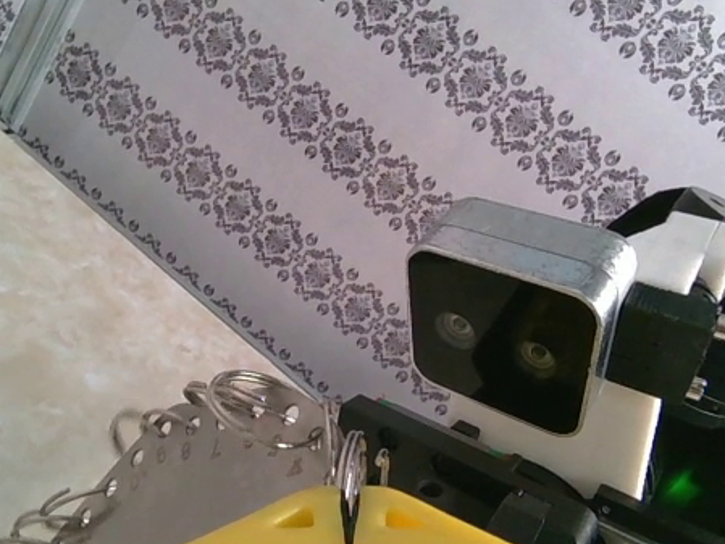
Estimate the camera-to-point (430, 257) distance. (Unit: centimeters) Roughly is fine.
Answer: 14
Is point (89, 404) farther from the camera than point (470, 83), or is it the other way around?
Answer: point (470, 83)
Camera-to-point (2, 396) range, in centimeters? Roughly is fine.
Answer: 42
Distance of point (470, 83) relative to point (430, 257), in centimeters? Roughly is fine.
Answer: 53
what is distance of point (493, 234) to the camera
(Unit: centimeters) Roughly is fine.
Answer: 14
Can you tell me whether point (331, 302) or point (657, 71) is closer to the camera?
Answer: point (657, 71)
